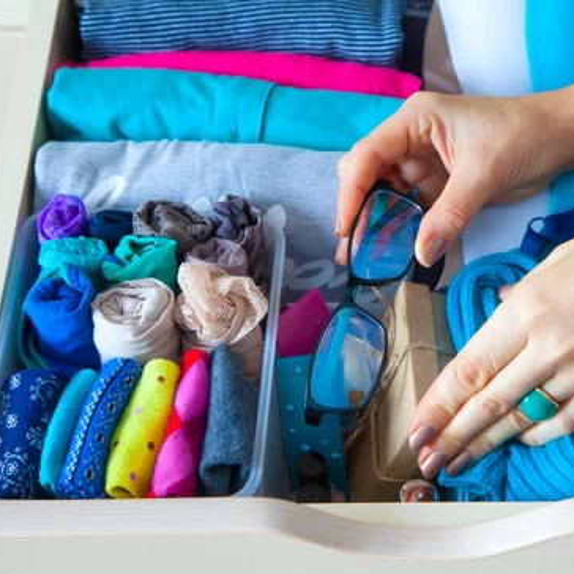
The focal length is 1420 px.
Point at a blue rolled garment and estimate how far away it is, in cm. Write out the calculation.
Position in the image: (205, 109)
Opposite edges: (48, 100), (385, 119)
Size in the image = sqrt((385 - 48)^2 + (119 - 100)^2) = 338 px
Actual size: about 20.5 cm
Distance = focal length * actual size / size in the image = 1420 * 20.5 / 338 = 86.1 cm
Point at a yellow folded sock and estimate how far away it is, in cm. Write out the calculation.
Position in the image: (142, 431)
Opposite edges: (120, 499), (166, 360)
Size in the image = sqrt((166 - 120)^2 + (499 - 360)^2) = 146 px
Actual size: about 7.2 cm
Distance = focal length * actual size / size in the image = 1420 * 7.2 / 146 = 70.0 cm
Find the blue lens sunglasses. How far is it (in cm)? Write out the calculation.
Position in the image: (352, 322)
Opposite edges: (317, 423), (399, 193)
Size in the image = sqrt((399 - 317)^2 + (423 - 193)^2) = 244 px
Actual size: about 13.2 cm
Distance = focal length * actual size / size in the image = 1420 * 13.2 / 244 = 76.8 cm
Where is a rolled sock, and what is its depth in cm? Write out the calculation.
Position in the image: (227, 426)
Opposite edges: (224, 495), (231, 350)
Size in the image = sqrt((231 - 224)^2 + (495 - 350)^2) = 145 px
Actual size: about 7.2 cm
Distance = focal length * actual size / size in the image = 1420 * 7.2 / 145 = 70.5 cm
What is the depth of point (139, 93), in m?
0.86
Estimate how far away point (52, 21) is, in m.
0.86
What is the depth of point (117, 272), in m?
0.74
